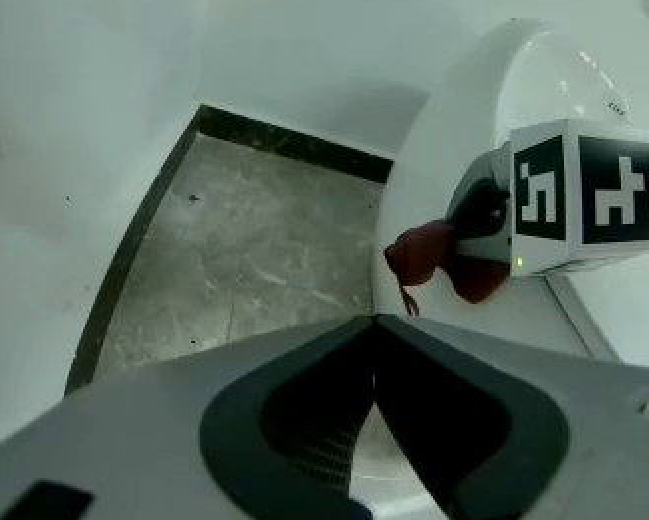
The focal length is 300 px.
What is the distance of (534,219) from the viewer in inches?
5.26

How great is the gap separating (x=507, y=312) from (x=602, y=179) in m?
0.202

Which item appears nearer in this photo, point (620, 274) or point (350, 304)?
point (620, 274)

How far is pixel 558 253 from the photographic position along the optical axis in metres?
0.116

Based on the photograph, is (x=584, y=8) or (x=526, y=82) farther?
(x=584, y=8)

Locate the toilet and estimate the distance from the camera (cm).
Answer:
[520,82], 29.6 cm

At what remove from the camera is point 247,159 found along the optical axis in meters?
0.770

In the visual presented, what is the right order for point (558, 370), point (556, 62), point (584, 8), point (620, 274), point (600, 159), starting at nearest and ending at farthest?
point (558, 370) < point (600, 159) < point (620, 274) < point (556, 62) < point (584, 8)

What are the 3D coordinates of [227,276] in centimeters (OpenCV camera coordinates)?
(-18.6, 3.7, 59.5)

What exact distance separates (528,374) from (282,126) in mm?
788

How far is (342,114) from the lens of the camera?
0.704 m

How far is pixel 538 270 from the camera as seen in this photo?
0.138 meters

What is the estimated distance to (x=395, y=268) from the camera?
285 millimetres

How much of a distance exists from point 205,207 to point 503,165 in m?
0.612

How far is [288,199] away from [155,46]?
45.1 cm

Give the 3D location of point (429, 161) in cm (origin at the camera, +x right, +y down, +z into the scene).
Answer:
(16.3, -14.8, 42.6)

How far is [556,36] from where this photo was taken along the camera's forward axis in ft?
0.898

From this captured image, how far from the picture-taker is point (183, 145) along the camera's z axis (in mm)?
655
